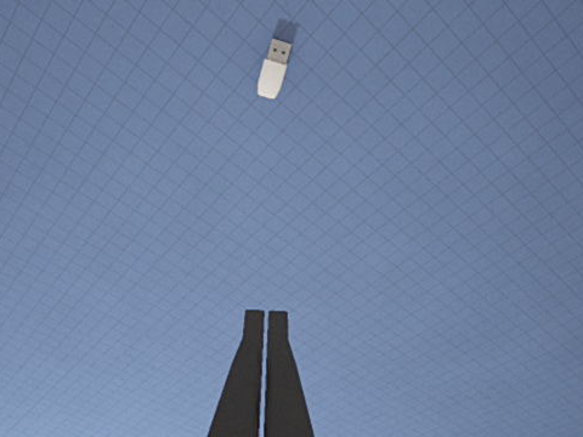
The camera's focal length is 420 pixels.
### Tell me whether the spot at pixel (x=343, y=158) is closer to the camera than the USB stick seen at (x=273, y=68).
Nope.

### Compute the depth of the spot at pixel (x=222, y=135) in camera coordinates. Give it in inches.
Around 11.2 in.

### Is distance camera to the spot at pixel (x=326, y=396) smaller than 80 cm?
Yep.

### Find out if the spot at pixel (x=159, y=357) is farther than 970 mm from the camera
Nope.

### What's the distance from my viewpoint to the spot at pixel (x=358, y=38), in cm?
Around 25.1 cm.

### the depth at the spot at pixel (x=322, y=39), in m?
Around 0.251 m.

